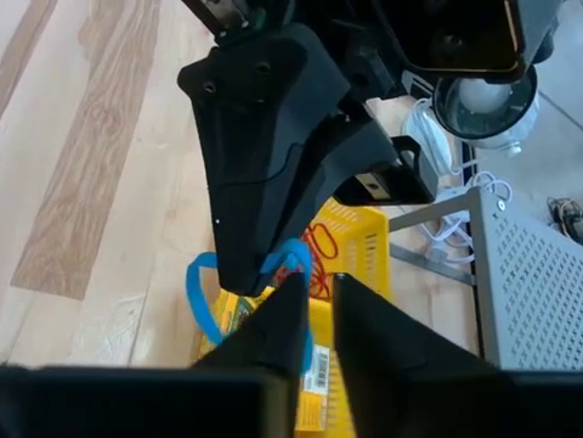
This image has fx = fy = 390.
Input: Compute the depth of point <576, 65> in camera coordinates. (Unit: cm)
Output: 448 centimetres or so.
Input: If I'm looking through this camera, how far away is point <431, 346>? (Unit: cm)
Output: 7 centimetres.
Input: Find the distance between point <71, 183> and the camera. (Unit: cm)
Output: Close to 30 centimetres.
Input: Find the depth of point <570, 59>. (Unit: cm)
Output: Estimated at 442 centimetres.
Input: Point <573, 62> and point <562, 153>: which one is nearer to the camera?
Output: Point <562, 153> is closer.
